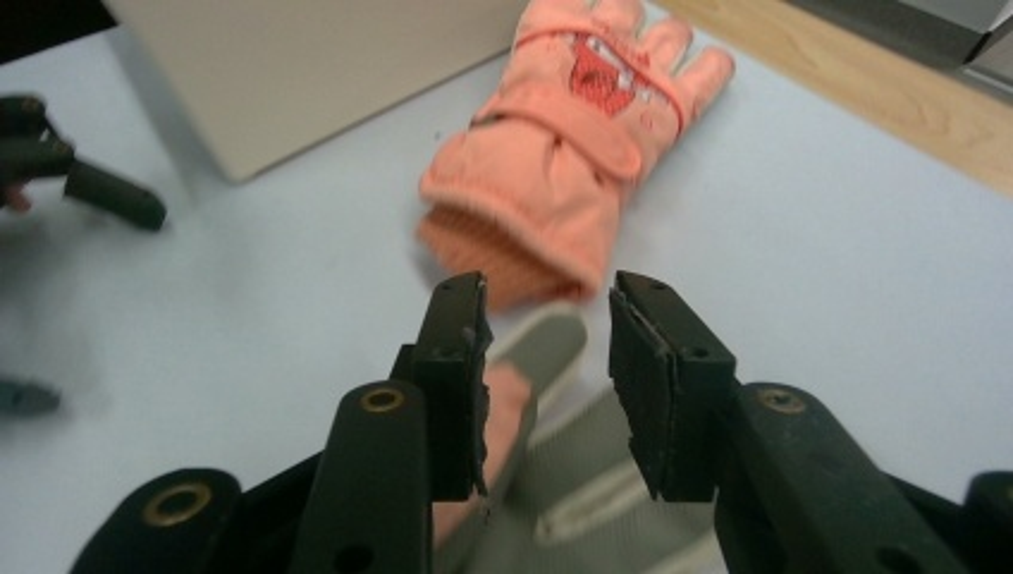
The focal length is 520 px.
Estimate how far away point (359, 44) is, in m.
0.253
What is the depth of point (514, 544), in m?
0.171
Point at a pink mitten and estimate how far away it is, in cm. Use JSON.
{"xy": [533, 178], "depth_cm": 19.5}
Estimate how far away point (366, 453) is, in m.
0.061
